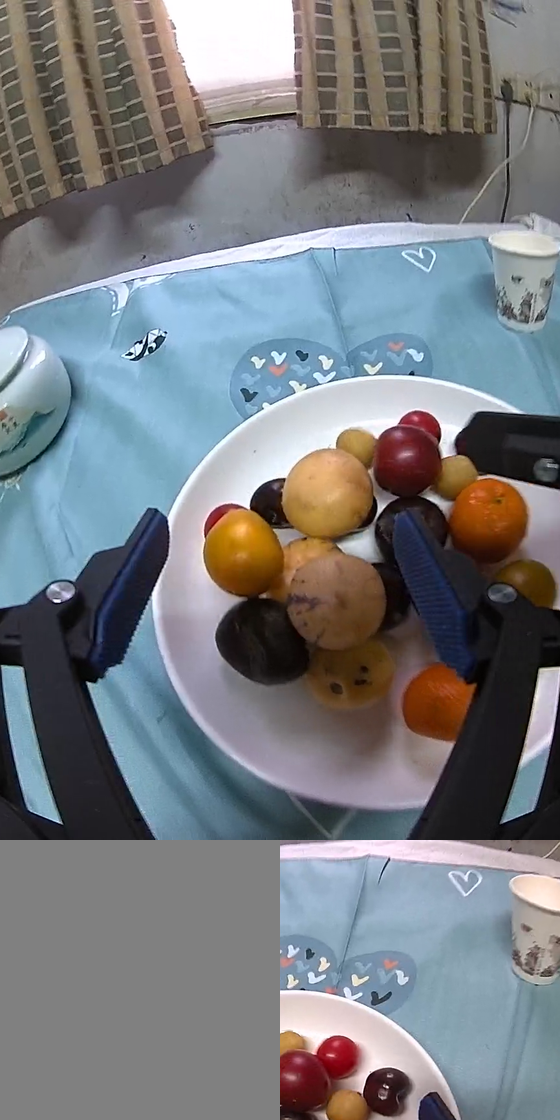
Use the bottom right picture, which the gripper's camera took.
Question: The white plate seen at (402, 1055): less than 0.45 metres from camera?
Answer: yes

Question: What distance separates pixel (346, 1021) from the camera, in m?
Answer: 0.227 metres

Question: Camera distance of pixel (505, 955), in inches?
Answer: 12.2 inches

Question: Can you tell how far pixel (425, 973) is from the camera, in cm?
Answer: 29.0 centimetres

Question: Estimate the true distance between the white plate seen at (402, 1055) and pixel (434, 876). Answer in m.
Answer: 0.251 metres

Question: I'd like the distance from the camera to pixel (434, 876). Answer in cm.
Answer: 38.5 centimetres

